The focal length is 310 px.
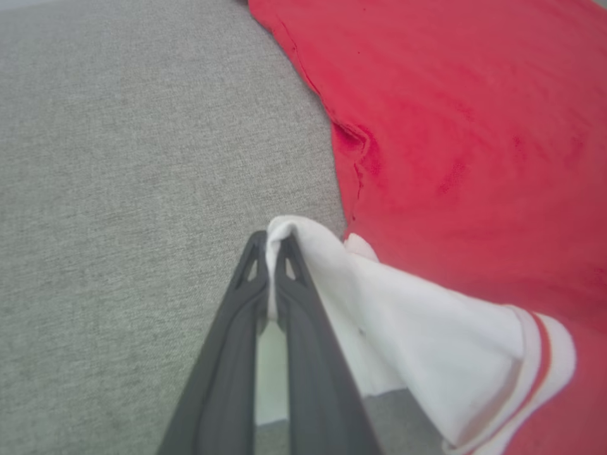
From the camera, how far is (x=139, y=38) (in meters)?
0.226

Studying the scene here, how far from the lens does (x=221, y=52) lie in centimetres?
21.8

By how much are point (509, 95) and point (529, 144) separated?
4.4 centimetres

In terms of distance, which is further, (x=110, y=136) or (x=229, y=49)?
(x=229, y=49)

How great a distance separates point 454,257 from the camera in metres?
0.151

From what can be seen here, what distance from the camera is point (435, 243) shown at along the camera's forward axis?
0.154 metres

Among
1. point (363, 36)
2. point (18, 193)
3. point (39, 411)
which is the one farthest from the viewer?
point (363, 36)

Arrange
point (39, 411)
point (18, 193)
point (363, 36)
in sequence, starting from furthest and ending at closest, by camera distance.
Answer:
point (363, 36) > point (18, 193) > point (39, 411)

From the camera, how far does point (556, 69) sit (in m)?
0.228

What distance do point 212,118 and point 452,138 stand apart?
0.478 ft

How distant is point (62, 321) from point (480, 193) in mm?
214

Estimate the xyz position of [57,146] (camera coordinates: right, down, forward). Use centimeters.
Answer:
(-14.5, -4.7, 16.8)

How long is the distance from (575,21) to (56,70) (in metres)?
0.428

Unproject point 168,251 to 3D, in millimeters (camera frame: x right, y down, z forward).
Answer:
(-65, 12, 145)

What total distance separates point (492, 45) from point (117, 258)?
0.298 meters

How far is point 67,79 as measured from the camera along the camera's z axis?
19.7 centimetres

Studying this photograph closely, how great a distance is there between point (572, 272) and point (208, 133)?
0.666 feet

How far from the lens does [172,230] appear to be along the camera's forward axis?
15.0cm

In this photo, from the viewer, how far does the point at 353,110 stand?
0.634 ft

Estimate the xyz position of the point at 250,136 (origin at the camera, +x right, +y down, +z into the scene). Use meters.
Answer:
(-0.031, -0.054, 0.180)

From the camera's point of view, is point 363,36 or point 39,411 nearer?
point 39,411

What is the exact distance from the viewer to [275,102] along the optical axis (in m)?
0.195

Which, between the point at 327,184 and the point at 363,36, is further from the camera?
the point at 363,36
